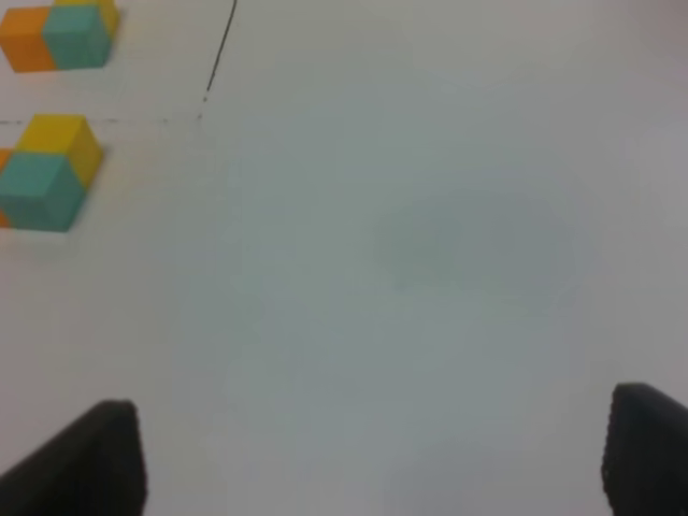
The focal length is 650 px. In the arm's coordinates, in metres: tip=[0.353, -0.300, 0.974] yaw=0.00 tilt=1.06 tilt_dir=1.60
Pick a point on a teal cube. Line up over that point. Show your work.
Teal cube: at (38, 188)
Where the gripper would land: below the picture
Offset right in the picture: about -0.204 m
Offset up in the picture: about 0.242 m
Picture right, in the arm's axes = (cos(yaw), sin(yaw)) = (cos(0.00), sin(0.00)) = (1.000, 0.000)
Picture up, in the arm's axes = (-sin(yaw), cos(yaw)) = (0.000, 1.000)
Move = offset right * picture right + offset up * picture up = -0.204 * (1.000, 0.000) + 0.242 * (0.000, 1.000) = (-0.204, 0.242) m
Goal = tip + move = (0.353, -0.300) + (-0.204, 0.242) = (0.149, -0.058) m
Distance to move = sqrt((-0.204)^2 + 0.242^2) = 0.317 m
Lined up before moving (within 0.02 m)? 0.317 >= 0.02, so no
